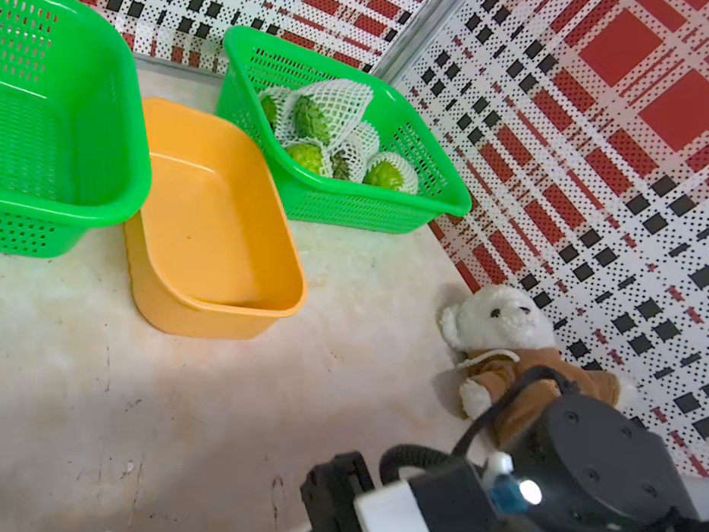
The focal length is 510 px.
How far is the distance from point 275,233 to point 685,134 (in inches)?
21.17

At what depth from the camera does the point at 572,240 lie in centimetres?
82.1

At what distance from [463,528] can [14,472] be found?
274mm

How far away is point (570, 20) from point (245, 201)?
0.550 m

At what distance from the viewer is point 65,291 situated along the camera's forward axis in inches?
14.95

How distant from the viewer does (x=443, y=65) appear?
92.9cm

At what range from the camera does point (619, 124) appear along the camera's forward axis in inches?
30.81

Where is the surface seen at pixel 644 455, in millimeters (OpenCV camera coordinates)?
(130, 83, 279)

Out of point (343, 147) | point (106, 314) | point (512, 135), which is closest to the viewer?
point (106, 314)

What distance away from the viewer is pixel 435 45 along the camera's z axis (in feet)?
3.075

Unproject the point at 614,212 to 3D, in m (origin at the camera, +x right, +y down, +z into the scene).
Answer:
(0.336, -0.069, 0.790)

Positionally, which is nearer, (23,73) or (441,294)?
(23,73)

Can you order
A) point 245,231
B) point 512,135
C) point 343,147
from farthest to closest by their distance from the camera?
point 512,135, point 343,147, point 245,231

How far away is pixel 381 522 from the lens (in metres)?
0.189

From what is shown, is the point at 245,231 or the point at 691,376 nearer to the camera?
the point at 245,231

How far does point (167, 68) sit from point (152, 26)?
5.6 centimetres

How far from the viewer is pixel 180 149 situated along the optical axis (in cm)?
54.6

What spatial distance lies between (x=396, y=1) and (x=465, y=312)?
0.494 metres

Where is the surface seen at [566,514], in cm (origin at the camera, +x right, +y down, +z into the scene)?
(8.7, 10.0, 25.0)

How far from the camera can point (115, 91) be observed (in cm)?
42.7

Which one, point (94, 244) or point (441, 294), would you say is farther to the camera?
point (441, 294)

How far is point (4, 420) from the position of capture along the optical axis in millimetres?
300
